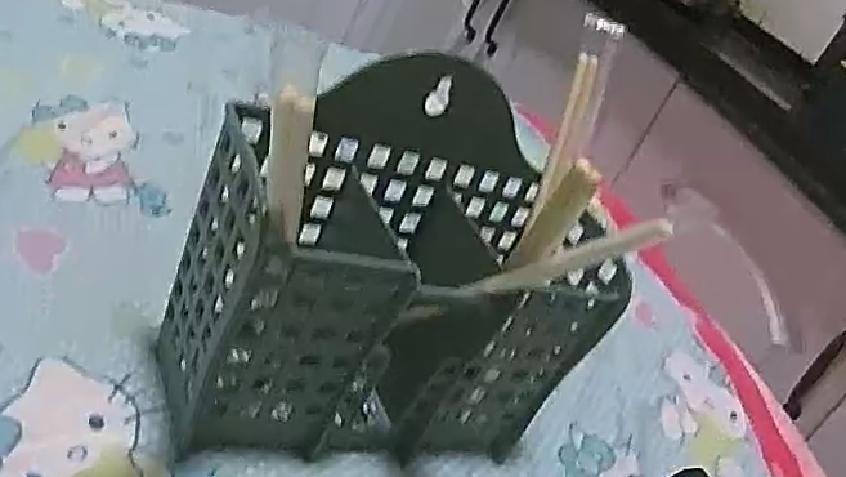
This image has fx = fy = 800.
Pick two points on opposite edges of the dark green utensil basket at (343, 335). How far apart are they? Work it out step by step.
Physical size ~ 17.5 cm
Edge pixels: (393, 58), (393, 453)
Size in pixels = 453 - 58 = 395 px
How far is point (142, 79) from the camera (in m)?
0.557
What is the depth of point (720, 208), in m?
0.749
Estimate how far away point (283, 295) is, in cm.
27.4
